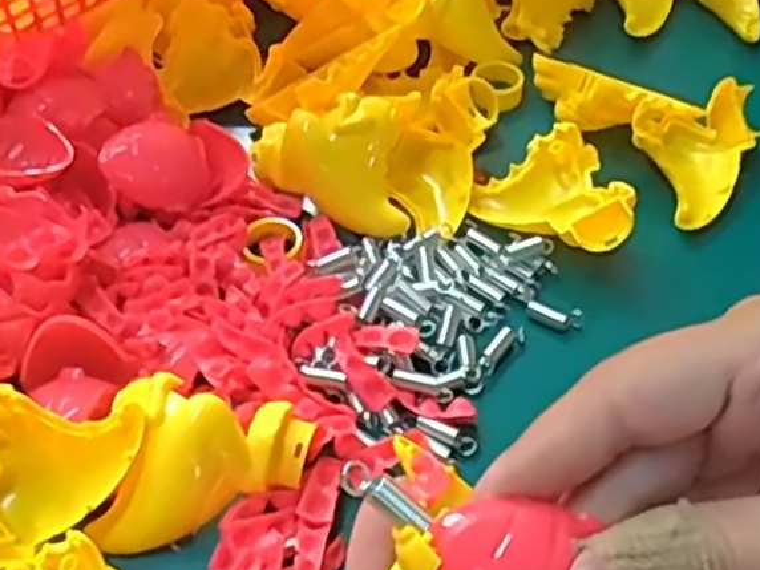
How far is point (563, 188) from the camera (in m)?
0.37
